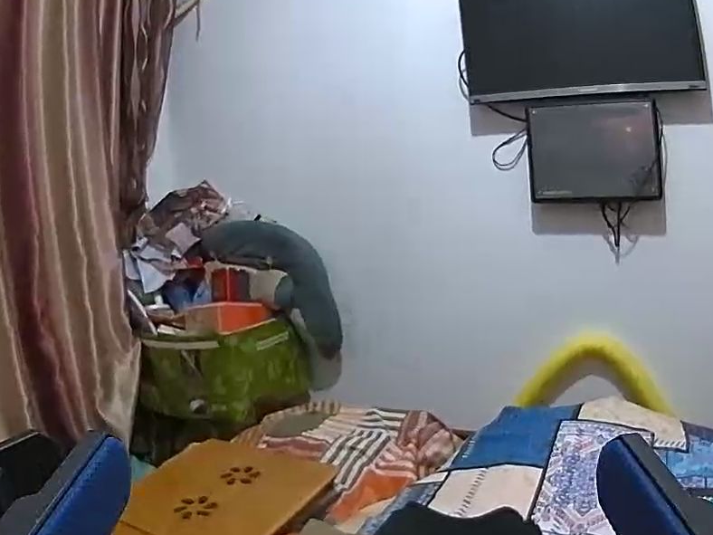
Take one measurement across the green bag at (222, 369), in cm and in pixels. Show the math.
Physical span ≈ 29.1 cm
Edge pixels: (217, 335), (230, 422)
Span in pixels = √((230 − 217)² + (422 − 335)²) = 88 px
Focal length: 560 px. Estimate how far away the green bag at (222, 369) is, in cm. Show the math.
Depth = focal length × physical span / span in pixels = 560 × 29.1 / 88 = 185.2 cm
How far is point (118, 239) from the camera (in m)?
2.006
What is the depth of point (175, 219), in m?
2.118
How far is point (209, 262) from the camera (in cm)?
200.0
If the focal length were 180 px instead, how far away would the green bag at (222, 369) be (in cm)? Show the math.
Depth = focal length × physical span / span in pixels = 180 × 29.1 / 88 = 59.5 cm
